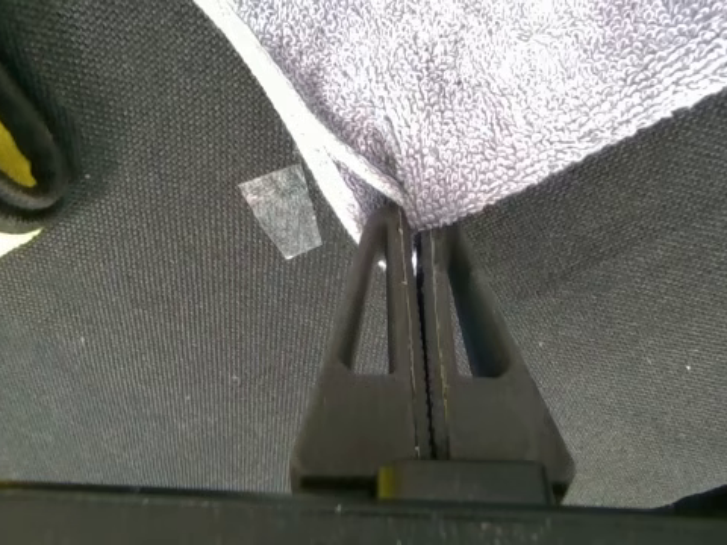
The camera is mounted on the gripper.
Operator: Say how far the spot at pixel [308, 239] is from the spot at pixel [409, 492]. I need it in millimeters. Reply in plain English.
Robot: Straight-line distance, the spot at pixel [308, 239] to the spot at pixel [409, 492]: 94 mm.
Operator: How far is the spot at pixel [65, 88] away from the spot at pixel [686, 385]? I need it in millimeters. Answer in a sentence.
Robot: Taking depth into account, the spot at pixel [65, 88] and the spot at pixel [686, 385] are 217 mm apart.
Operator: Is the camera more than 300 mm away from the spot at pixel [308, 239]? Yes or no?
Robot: No.
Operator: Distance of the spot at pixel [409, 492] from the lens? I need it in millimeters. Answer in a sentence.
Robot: In this image, the depth of the spot at pixel [409, 492] is roughly 70 mm.
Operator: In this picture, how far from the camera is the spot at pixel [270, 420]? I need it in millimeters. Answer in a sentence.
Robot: The distance from the camera to the spot at pixel [270, 420] is 198 mm.
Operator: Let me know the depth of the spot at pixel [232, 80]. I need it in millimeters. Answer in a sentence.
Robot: From where the picture was taken, the spot at pixel [232, 80] is about 127 mm away.
